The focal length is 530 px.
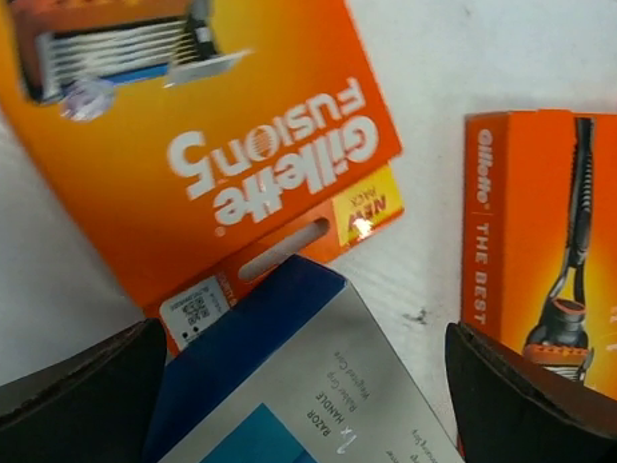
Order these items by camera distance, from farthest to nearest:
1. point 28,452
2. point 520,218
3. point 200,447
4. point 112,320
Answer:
point 520,218
point 112,320
point 200,447
point 28,452

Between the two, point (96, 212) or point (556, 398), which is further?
point (96, 212)

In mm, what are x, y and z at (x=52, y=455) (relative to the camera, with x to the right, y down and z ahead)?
(-43, 38, 87)

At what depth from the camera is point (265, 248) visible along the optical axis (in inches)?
6.36

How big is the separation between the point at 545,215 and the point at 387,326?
7.8cm

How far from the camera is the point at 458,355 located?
13.2cm

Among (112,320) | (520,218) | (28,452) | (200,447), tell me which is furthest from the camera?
(520,218)

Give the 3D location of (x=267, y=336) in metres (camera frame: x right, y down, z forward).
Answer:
(-0.012, 0.030, 0.149)

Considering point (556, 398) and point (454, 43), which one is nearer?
point (556, 398)

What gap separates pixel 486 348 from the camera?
116mm

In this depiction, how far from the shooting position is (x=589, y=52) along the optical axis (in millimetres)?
245

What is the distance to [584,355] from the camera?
0.230m

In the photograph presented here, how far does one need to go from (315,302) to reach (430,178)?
89 mm

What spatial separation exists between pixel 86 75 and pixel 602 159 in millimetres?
199

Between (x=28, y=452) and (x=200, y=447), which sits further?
(x=200, y=447)

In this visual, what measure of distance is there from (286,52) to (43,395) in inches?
4.36

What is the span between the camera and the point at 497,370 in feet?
0.336

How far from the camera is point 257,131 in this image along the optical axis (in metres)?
0.154

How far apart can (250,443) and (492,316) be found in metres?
0.115

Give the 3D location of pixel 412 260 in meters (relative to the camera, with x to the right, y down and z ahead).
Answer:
(0.042, 0.012, 0.213)

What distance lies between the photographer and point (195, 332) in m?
0.164

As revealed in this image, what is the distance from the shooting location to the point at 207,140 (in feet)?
0.486
